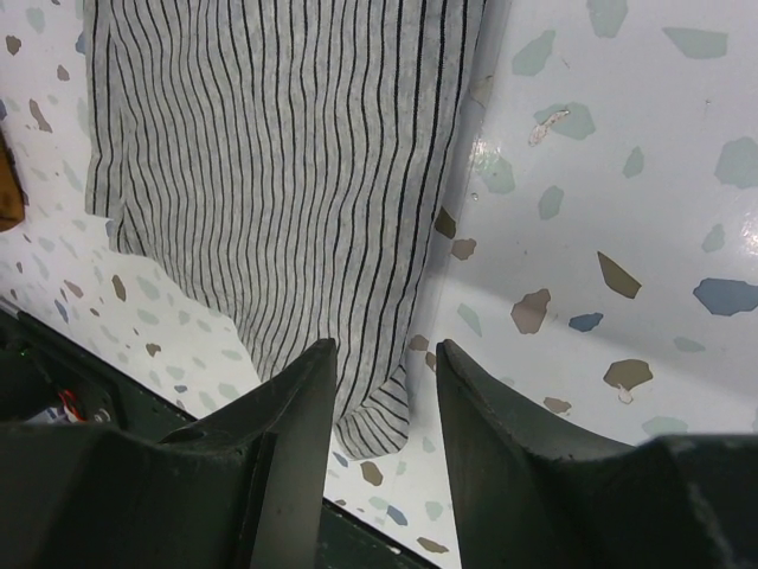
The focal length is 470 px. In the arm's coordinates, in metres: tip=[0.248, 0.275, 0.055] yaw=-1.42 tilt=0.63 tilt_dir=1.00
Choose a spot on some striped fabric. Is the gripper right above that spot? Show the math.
Striped fabric: at (272, 136)
Spot straight below the gripper: (440, 291)
Error right in the image: about -0.075 m
Error up in the image: about 0.054 m
Image right, in the arm's axes = (cos(yaw), sin(yaw)) = (cos(-1.42), sin(-1.42)) = (0.150, -0.989)
Image up, in the arm's axes = (-sin(yaw), cos(yaw)) = (0.989, 0.150)
Move = error right * image right + error up * image up = -0.075 * (0.150, -0.989) + 0.054 * (0.989, 0.150) = (0.042, 0.082) m
Target = tip + move = (0.248, 0.275) + (0.042, 0.082) = (0.290, 0.357) m
Length of the move = sqrt(0.042^2 + 0.082^2) = 0.092 m
Lined up (within 0.02 m)? 0.092 >= 0.02, so no
